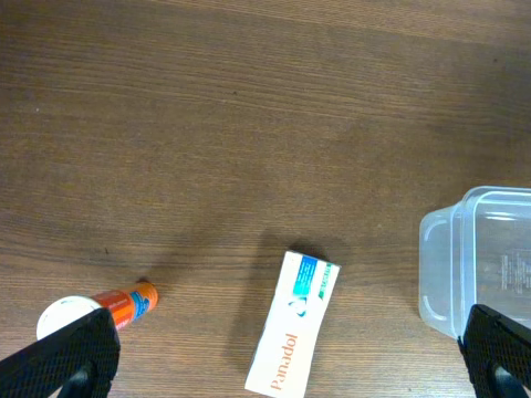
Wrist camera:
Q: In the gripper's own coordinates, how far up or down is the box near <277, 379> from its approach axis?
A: 19.5 cm down
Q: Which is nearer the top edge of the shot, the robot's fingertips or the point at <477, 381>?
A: the robot's fingertips
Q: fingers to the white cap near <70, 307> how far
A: 15.5 cm
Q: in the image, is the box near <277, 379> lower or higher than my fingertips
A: lower
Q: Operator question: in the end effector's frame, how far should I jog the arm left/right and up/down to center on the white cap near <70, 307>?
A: 12.0 cm left; 6.4 cm down
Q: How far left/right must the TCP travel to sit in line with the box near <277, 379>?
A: 1.4 cm left
